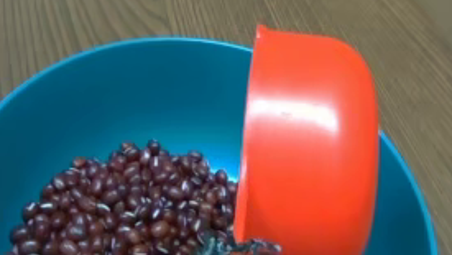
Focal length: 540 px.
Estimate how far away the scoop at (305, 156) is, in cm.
12.8
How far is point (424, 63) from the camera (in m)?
0.45
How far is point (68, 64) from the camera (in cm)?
21.5
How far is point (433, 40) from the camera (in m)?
0.48
